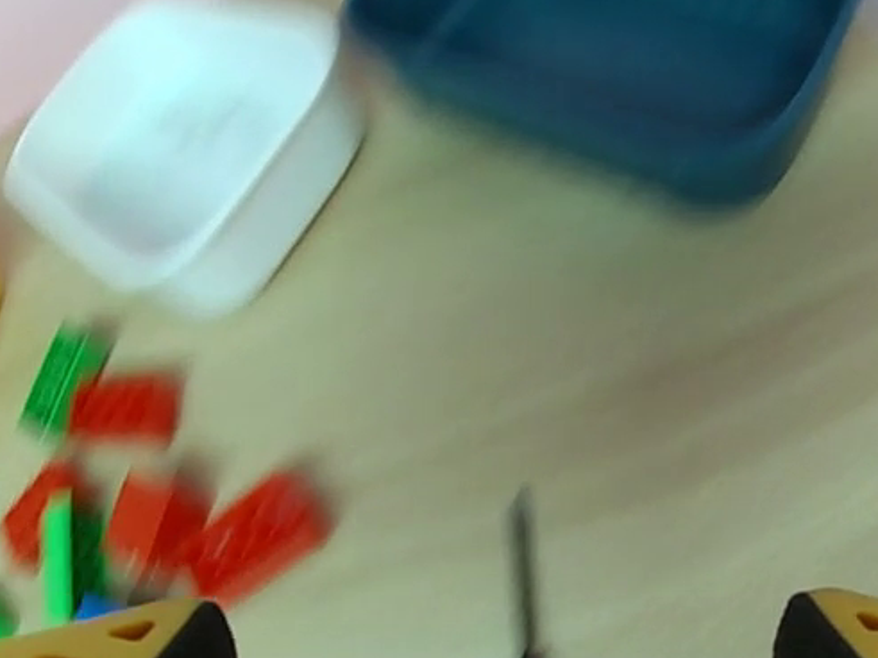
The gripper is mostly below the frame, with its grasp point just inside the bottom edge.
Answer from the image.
**Question:** Relative to the gripper's current aim, how far over and up or down is the yellow-handled screwdriver at (526, 657)?
**Answer:** right: 0.010 m, down: 0.154 m

**Question:** In order to align with the white bin at (181, 138), should the arm translate left or right?
**Answer:** left

**Question:** sideways + vertical offset from gripper axis to the dark teal bin at (614, 22)
**Answer:** right: 0.064 m, up: 0.026 m

**Question:** Distance of the yellow-handled screwdriver at (526, 657) from the lens?
**Answer:** ~0.249 m

**Question:** After a 0.2 m push forward along its pointing axis, is the end effector still shy of the dark teal bin at (614, 22)? True or false?
**Answer:** true

**Question:** Distance from the jaw tips to the white bin at (181, 138) along the approach axis?
**Answer:** ~0.392 m

